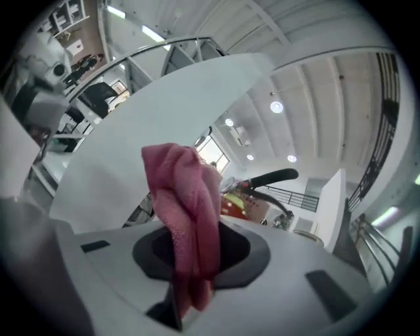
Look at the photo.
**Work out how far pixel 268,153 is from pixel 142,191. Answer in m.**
7.15 metres

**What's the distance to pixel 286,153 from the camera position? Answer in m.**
5.14 metres

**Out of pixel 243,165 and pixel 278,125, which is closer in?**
Pixel 278,125

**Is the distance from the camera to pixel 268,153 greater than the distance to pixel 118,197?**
Yes

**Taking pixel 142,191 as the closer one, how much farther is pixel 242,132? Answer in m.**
5.44 metres

